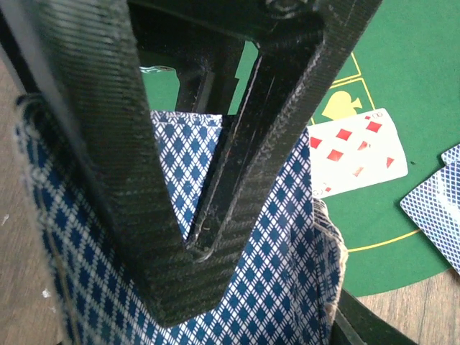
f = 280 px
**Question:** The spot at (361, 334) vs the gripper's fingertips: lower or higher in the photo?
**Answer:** lower

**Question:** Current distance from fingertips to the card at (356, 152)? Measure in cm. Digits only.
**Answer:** 18.3

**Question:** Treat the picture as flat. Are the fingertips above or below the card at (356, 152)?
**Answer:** below

